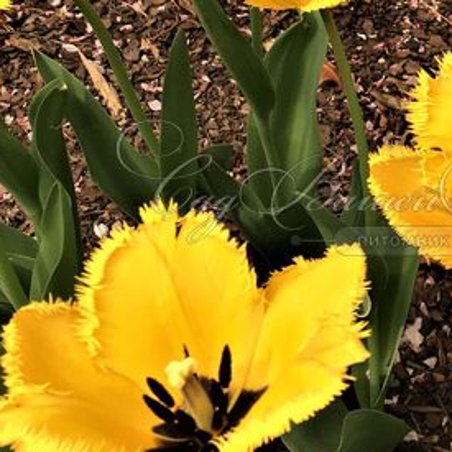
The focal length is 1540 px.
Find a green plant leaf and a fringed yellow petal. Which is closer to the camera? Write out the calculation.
Green plant leaf: pixel (298, 101), depth ≈ 65.4 cm
Fringed yellow petal: pixel (303, 345), depth ≈ 41.9 cm
Comparison: 41.9 < 65.4
Answer: fringed yellow petal
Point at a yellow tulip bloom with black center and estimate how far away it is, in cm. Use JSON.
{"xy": [173, 378], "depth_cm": 42.3}
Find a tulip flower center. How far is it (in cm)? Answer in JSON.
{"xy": [194, 410], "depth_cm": 42.9}
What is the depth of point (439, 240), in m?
0.456
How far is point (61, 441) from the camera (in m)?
0.407
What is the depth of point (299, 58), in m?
0.649
